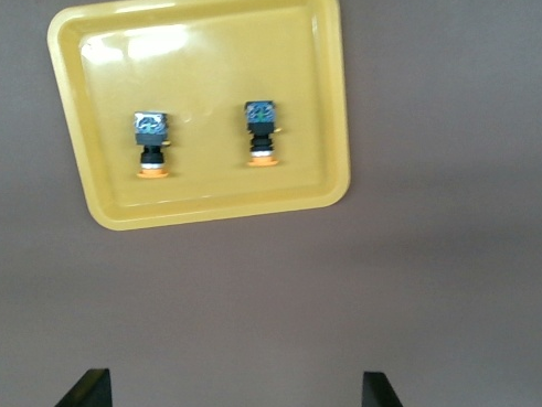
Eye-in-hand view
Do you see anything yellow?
Yes, I do.
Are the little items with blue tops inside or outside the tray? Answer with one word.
Inside
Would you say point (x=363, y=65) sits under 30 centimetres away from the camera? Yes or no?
no
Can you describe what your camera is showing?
Two small blue, black and orange objects sit in a shallow yellow tray on a plain grey surface, with the dark tips of my gripper at the bottom edge.
